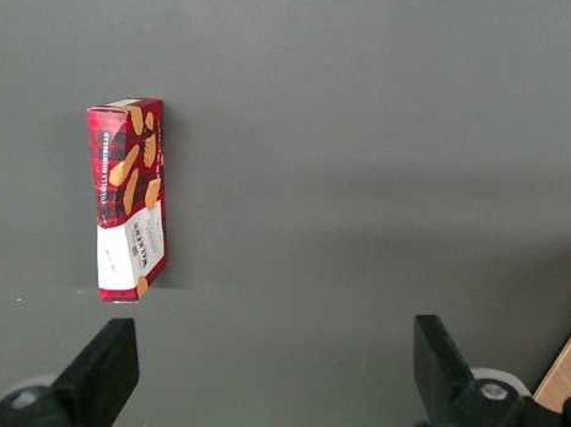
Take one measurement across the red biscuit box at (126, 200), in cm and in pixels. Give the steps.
Real size ≈ 7.2 cm
Edges: (97, 201), (163, 199)
Apparent size = √((163 − 97)² + (201 − 199)²) = 66 px
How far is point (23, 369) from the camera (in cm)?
63.1
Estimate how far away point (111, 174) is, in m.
0.451
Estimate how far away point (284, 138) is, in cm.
54.5
